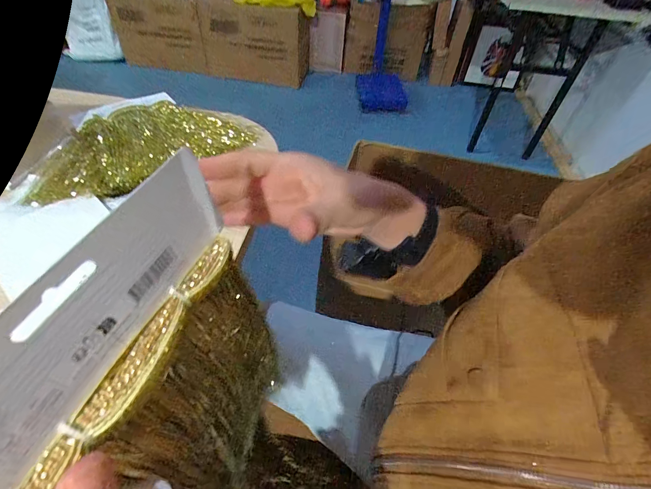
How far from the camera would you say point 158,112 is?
0.574 m

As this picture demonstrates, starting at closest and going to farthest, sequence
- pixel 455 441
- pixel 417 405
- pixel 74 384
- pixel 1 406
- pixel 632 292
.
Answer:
pixel 1 406 → pixel 74 384 → pixel 632 292 → pixel 455 441 → pixel 417 405

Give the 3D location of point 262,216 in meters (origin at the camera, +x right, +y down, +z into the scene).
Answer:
(-0.055, -0.024, 0.290)

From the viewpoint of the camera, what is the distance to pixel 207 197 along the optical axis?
0.179m

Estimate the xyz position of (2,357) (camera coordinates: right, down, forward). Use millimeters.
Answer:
(-106, 37, 111)

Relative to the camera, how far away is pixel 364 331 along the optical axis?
54.9cm

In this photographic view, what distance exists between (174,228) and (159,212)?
1.2cm

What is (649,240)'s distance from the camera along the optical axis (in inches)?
8.31

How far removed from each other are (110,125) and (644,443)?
2.256ft

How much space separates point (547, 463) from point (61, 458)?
27.2cm

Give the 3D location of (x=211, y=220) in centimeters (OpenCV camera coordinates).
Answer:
(-6.4, -1.4, 18.7)

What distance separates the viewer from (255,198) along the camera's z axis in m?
0.273

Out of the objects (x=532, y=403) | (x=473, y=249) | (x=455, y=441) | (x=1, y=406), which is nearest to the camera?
(x=1, y=406)

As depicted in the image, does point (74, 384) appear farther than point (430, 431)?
No

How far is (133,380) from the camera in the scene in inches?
5.80

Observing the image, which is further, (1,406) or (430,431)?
(430,431)

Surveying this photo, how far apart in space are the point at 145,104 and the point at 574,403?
713mm

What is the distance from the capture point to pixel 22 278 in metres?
0.372

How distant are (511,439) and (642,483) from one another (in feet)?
0.226

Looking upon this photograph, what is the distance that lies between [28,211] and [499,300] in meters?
0.549

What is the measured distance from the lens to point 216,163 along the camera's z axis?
0.785 feet

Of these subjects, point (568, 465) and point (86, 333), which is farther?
point (568, 465)

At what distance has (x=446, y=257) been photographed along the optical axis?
348 mm
